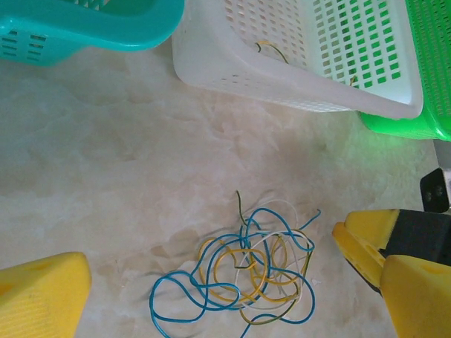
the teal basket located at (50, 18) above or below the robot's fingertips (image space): above
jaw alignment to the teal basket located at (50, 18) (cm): left by 6.1, then up by 7.3
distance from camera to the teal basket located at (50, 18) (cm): 9.4
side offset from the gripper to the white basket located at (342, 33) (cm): right by 12.7
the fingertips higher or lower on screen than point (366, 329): higher
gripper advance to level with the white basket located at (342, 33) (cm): 30.6
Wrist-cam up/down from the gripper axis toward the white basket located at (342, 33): up
